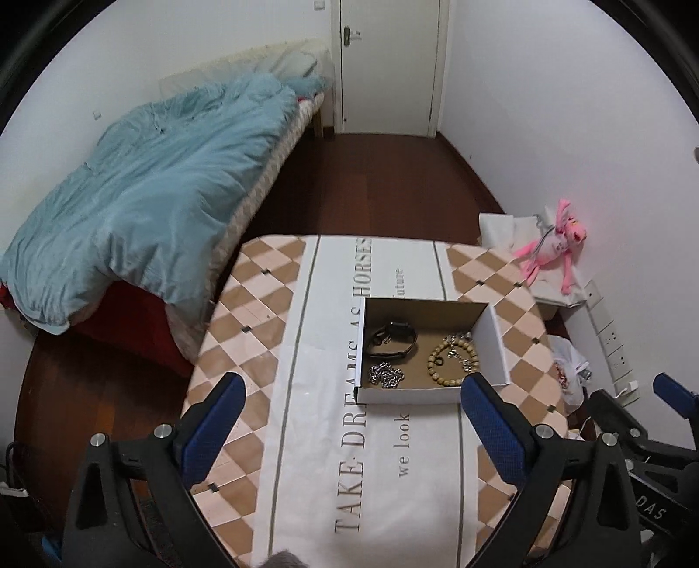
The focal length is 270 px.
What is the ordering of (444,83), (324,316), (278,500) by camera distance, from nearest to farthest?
(278,500)
(324,316)
(444,83)

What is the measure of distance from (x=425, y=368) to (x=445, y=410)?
6.5cm

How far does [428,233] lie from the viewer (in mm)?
1215

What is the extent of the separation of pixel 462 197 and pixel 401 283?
1291 millimetres

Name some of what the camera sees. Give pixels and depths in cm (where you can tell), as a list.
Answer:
- table runner (363,437): 29.2 cm
- wooden bead bracelet (455,363)
- black watch (393,339): 37.4 cm
- white cardboard box (430,396): 28.2 cm
- silver chain (387,375)

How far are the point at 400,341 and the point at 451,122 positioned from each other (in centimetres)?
211.9

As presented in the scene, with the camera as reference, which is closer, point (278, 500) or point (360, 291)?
point (278, 500)

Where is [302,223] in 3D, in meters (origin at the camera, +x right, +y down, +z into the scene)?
(-0.241, -0.360, 1.257)

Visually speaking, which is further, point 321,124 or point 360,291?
point 321,124

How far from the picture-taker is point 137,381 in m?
0.730

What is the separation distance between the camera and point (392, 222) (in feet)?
4.129

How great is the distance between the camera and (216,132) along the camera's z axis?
65.8 cm

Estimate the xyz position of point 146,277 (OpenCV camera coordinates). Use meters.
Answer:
(-0.344, -0.033, 0.351)

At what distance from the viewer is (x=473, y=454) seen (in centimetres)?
27.0

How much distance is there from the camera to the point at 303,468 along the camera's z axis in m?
0.267

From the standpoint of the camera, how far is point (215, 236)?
460 mm

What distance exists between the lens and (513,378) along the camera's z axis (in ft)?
1.082

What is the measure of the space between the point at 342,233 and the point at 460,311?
93.2 centimetres
